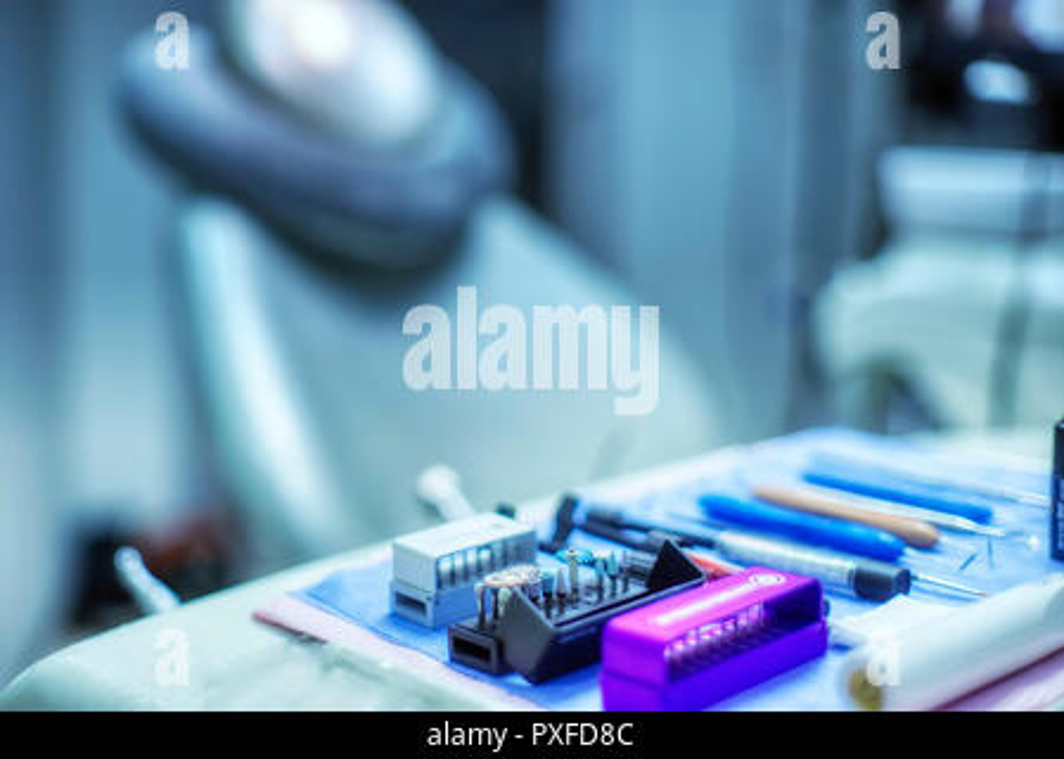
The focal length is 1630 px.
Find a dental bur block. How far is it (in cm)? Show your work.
Pixel: (712, 641)
Edges: (600, 679), (823, 603)
Size in pixels = √((823 − 600)² + (679 − 603)²) = 236 px
Physical size ≈ 6.6 cm
Distance = focal length × physical size / size in pixels = 1630 × 6.6 / 236 = 45.6 cm
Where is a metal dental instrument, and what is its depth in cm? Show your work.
Pixel: (754, 553)
Edges: (555, 515), (982, 591)
Size in pixels = √((982 − 555)² + (591 − 515)²) = 434 px
Physical size ≈ 14.6 cm
Distance = focal length × physical size / size in pixels = 1630 × 14.6 / 434 = 54.8 cm
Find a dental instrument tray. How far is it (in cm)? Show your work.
Pixel: (560, 613)
Edges: (451, 653), (695, 565)
Size in pixels = √((695 − 451)² + (653 − 565)²) = 259 px
Physical size ≈ 7.6 cm
Distance = focal length × physical size / size in pixels = 1630 × 7.6 / 259 = 47.8 cm
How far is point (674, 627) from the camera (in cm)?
44.7
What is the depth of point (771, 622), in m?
0.483
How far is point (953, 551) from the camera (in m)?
0.573
